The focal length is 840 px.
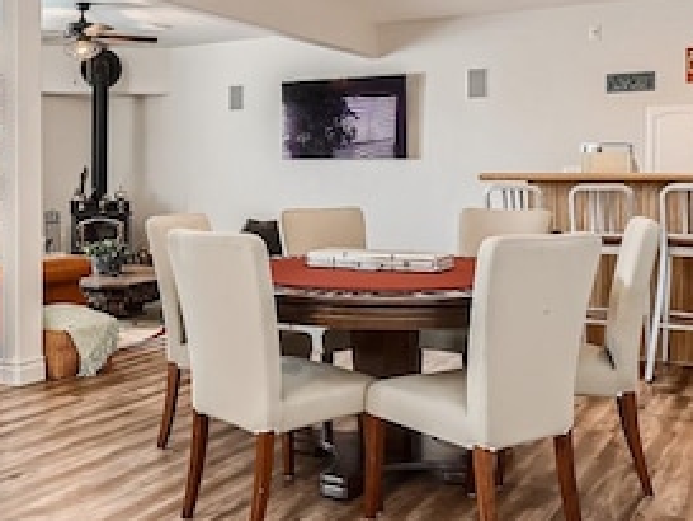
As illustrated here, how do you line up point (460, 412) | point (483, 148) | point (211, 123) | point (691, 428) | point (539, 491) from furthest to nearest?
point (211, 123) > point (483, 148) > point (691, 428) > point (539, 491) > point (460, 412)

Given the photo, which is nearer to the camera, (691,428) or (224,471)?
(224,471)

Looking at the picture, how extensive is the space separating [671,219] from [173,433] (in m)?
3.11

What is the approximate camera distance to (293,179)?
8.60 m

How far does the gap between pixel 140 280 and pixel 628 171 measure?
12.1ft

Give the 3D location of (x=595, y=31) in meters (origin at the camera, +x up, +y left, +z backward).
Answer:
(1.90, -2.03, -6.96)

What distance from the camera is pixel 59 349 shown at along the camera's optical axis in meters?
4.60

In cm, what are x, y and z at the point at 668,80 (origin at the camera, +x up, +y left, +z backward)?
(145, -253, -677)

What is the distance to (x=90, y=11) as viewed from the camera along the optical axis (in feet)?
22.6

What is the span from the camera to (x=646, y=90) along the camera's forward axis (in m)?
6.84

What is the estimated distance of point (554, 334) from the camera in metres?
2.51

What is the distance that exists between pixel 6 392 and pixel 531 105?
491 centimetres

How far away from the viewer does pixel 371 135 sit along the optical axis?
26.4ft

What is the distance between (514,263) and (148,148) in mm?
7654

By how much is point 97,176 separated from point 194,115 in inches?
50.7

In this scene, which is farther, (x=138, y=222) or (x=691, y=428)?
(x=138, y=222)

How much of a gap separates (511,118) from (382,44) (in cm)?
145

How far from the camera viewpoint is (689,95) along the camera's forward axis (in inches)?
264

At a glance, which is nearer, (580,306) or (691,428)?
(580,306)

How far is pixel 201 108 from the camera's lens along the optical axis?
9053mm

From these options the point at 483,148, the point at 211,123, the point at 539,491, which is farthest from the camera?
the point at 211,123

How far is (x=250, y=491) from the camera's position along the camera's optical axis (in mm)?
3071

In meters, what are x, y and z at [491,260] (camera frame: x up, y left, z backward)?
(0.01, -0.39, -2.34)
